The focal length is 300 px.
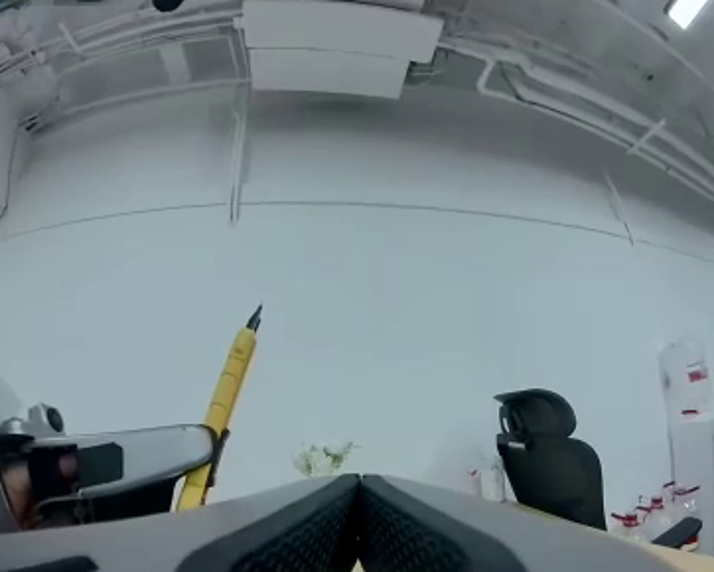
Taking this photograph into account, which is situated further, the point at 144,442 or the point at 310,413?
the point at 310,413

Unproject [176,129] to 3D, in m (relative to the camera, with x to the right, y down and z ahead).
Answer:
(-1.114, -1.007, 1.640)

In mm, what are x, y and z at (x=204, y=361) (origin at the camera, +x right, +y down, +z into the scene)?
(-615, 289, 1090)

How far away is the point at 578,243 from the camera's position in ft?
5.290

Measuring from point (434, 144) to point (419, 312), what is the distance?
3.802 feet

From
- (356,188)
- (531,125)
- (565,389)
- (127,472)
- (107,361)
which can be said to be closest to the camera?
(127,472)

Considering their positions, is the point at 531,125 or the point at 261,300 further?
the point at 531,125

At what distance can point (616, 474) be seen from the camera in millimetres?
1013

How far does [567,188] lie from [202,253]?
2.314 metres

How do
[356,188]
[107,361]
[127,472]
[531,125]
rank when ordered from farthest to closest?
1. [531,125]
2. [356,188]
3. [107,361]
4. [127,472]

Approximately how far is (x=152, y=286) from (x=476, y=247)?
156.4 centimetres

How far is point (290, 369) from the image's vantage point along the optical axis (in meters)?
1.111

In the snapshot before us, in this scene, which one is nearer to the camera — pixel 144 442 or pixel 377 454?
pixel 144 442

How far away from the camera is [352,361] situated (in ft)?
3.772

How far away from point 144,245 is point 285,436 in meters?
1.123

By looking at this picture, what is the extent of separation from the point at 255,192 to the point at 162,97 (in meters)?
1.216

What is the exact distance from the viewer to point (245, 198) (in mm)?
1459

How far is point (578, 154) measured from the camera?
6.745ft

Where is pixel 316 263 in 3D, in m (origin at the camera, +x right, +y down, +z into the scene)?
(-0.180, -0.103, 1.331)

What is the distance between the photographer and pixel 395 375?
1.142 m

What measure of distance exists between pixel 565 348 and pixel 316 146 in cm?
172.6

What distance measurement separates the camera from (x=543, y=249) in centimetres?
153.9

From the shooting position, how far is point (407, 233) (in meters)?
1.456
